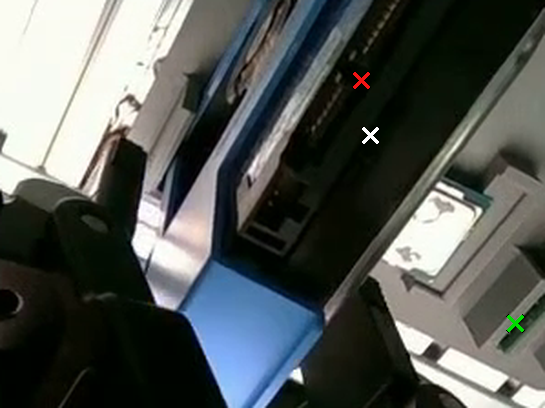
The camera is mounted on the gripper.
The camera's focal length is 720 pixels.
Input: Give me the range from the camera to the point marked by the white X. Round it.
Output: 11cm
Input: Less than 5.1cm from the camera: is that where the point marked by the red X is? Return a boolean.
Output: false
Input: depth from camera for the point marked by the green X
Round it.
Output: 27cm
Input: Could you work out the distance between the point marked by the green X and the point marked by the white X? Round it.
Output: 18cm
